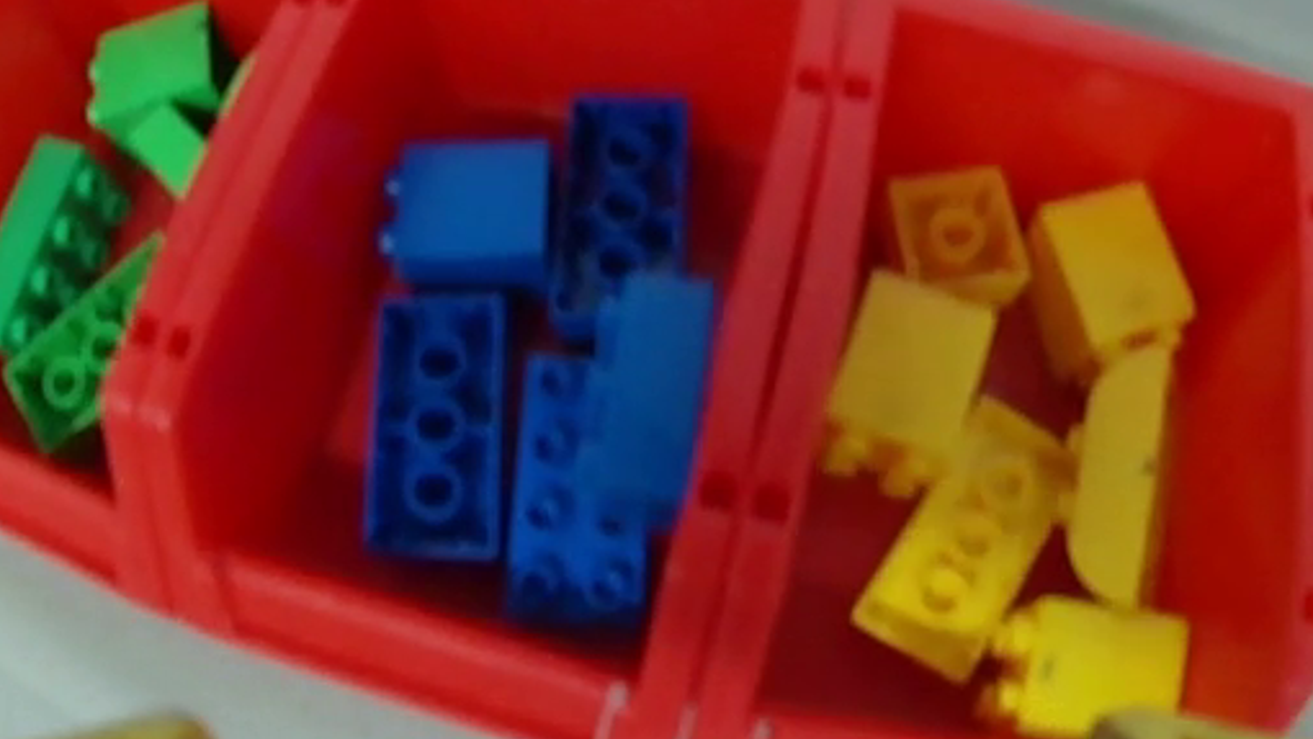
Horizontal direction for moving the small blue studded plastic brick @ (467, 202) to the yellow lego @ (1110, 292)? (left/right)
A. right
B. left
A. right

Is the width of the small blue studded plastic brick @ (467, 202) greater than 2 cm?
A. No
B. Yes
B. Yes

